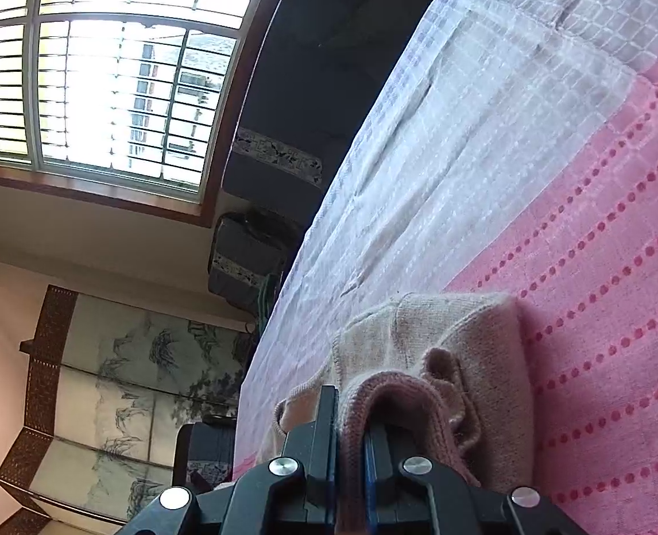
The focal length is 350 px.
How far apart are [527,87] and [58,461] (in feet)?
8.121

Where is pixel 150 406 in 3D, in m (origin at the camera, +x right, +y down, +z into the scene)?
(-1.108, 0.818, 1.854)

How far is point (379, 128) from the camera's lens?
33.5cm

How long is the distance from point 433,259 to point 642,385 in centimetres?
13.5

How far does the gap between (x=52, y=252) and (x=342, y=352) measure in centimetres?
246.7

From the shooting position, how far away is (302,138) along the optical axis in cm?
119.8

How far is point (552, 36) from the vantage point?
4.81 inches

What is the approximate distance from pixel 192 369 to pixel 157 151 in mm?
1309

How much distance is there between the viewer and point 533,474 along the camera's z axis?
0.091m

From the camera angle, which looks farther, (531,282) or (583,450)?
(531,282)

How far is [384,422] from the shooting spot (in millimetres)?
95

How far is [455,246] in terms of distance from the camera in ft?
0.576

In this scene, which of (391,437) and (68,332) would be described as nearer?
(391,437)

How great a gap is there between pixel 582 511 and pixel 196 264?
214.9 centimetres

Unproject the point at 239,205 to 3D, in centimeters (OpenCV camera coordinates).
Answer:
(-43.1, -30.5, 166.5)

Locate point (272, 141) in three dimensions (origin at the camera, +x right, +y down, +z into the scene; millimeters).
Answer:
(-209, -465, 1238)

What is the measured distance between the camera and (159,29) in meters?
1.190

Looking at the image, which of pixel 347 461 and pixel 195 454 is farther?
pixel 195 454

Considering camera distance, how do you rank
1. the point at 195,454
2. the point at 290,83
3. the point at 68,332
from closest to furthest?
the point at 290,83 < the point at 195,454 < the point at 68,332

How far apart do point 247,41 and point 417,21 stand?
660 mm

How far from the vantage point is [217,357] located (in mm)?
2116

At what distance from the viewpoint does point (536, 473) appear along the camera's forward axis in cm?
9.0

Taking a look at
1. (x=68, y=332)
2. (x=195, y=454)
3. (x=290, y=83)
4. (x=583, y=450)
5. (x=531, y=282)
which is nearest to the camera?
(x=583, y=450)
